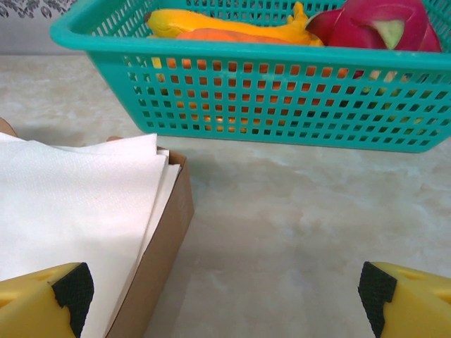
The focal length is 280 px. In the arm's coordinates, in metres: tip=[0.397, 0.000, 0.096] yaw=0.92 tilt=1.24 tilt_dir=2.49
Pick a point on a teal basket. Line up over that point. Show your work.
Teal basket: at (282, 92)
Spot straight below the gripper: below the image
Gap right in the image: about 0.042 m
Gap up in the image: about 0.144 m
Image right, in the arm's axes = (cos(yaw), sin(yaw)) = (cos(0.92), sin(0.92)) = (0.606, 0.796)
Image up, in the arm's axes = (-sin(yaw), cos(yaw)) = (-0.796, 0.606)
Move = gap right * image right + gap up * image up = 0.042 * (0.606, 0.796) + 0.144 * (-0.796, 0.606) = (-0.089, 0.121) m
Target = tip + move = (0.397, 0.000) + (-0.089, 0.121) = (0.308, 0.121) m
Distance to move = sqrt((-0.089)^2 + 0.121^2) = 0.150 m
Lined up to begin with (within 0.02 m)? 0.150 >= 0.02, so no
